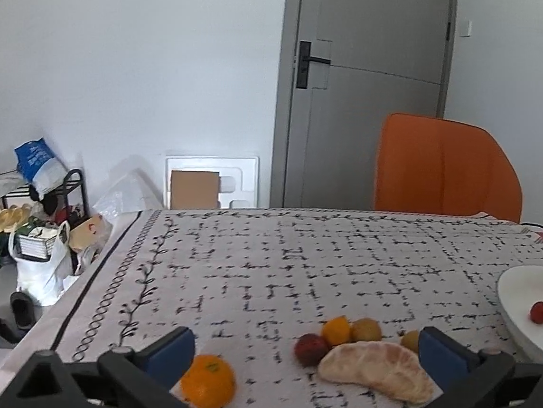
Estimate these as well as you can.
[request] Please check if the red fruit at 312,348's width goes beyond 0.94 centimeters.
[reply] Yep
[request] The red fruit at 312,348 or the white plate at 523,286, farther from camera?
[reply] white plate
